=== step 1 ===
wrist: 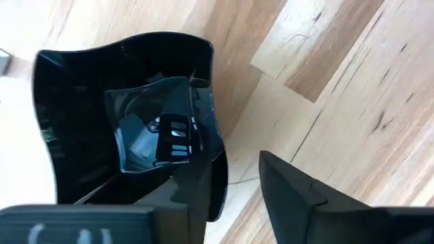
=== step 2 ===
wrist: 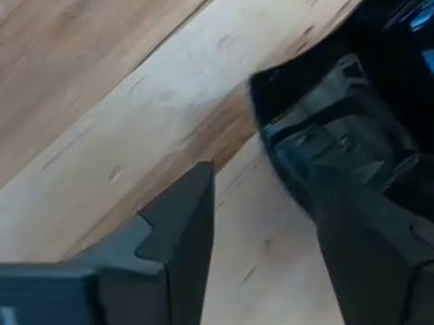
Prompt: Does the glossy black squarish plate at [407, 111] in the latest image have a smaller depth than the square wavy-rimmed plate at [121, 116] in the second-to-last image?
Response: No.

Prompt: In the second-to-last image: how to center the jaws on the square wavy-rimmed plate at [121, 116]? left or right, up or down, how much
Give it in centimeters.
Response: 5.9 cm left, 2.1 cm up.

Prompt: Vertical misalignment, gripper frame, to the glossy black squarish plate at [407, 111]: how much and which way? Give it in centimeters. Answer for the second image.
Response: 0.9 cm up.

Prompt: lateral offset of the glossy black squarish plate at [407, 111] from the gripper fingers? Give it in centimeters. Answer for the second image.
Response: 4.9 cm right.

